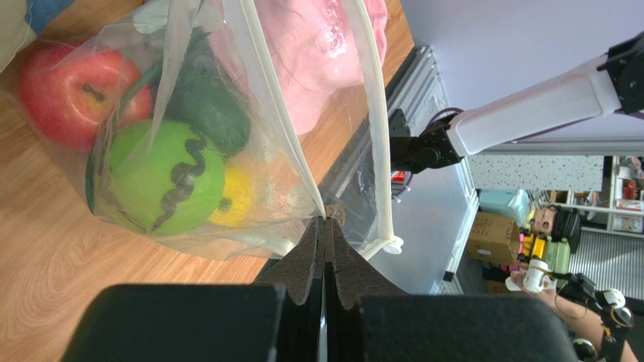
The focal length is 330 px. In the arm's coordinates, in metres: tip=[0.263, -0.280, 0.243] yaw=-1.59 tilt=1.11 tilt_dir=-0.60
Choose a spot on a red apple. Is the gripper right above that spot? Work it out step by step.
Red apple: at (72, 91)
Where the gripper would land: (142, 197)
Error right in the picture ~ -0.066 m
Error up in the picture ~ 0.074 m
Picture right, in the arm's axes = (cos(yaw), sin(yaw)) = (cos(-1.59), sin(-1.59)) = (-0.019, -1.000)
Picture up, in the arm's axes = (-sin(yaw), cos(yaw)) = (1.000, -0.019)
Move = error right * picture right + error up * picture up = -0.066 * (-0.019, -1.000) + 0.074 * (1.000, -0.019) = (0.075, 0.065) m
Goal = tip + move = (0.263, -0.280) + (0.075, 0.065) = (0.338, -0.215) m
Distance to move = sqrt(0.075**2 + 0.065**2) = 0.099 m
Lined up (within 0.02 m)? 0.099 >= 0.02, so no
